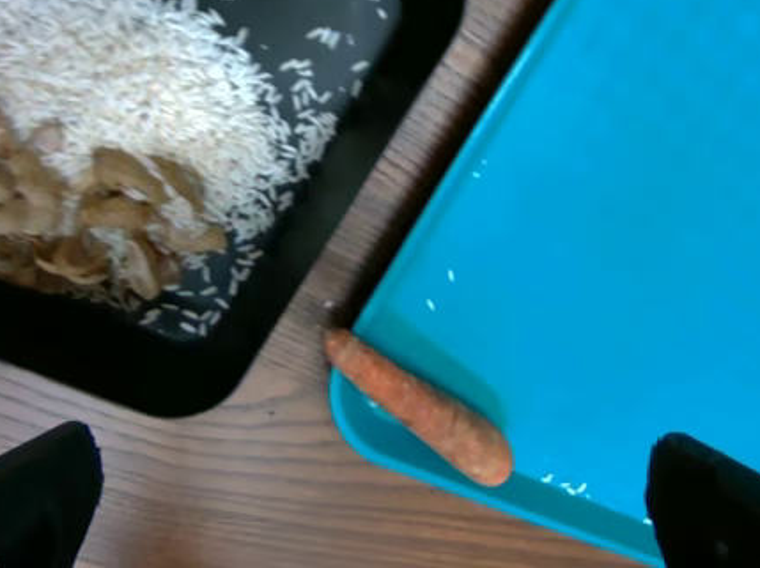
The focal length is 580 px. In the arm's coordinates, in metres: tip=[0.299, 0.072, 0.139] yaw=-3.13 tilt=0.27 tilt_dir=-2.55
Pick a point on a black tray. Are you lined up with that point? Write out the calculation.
Black tray: at (167, 374)
Spot straight below the gripper: (295, 241)
Offset right in the image ≈ -0.051 m
Offset up in the image ≈ -0.052 m
Image right, in the arm's axes = (cos(yaw), sin(yaw)) = (cos(-3.13), sin(-3.13)) = (-1.000, -0.012)
Image up, in the arm's axes = (-sin(yaw), cos(yaw)) = (0.012, -1.000)
Move = offset right · image right + offset up · image up = -0.051 · (-1.000, -0.012) + (-0.052) · (0.012, -1.000) = (0.050, 0.053) m
Target = tip + move = (0.299, 0.072) + (0.050, 0.053) = (0.349, 0.125) m
Length of the move = √(0.050² + 0.053²) = 0.073 m
Lined up (within 0.02 m)? 0.073 ≥ 0.02, so no
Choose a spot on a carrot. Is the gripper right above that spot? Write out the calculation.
Carrot: at (450, 427)
Spot straight below the gripper: (295, 241)
Offset right in the image ≈ 0.062 m
Offset up in the image ≈ -0.083 m
Image right, in the arm's axes = (cos(yaw), sin(yaw)) = (cos(-3.13), sin(-3.13)) = (-1.000, -0.012)
Image up, in the arm's axes = (-sin(yaw), cos(yaw)) = (0.012, -1.000)
Move = offset right · image right + offset up · image up = 0.062 · (-1.000, -0.012) + (-0.083) · (0.012, -1.000) = (-0.063, 0.082) m
Target = tip + move = (0.299, 0.072) + (-0.063, 0.082) = (0.236, 0.154) m
Length of the move = √((-0.063)² + 0.082²) = 0.103 m
Lined up (within 0.02 m)? 0.103 ≥ 0.02, so no
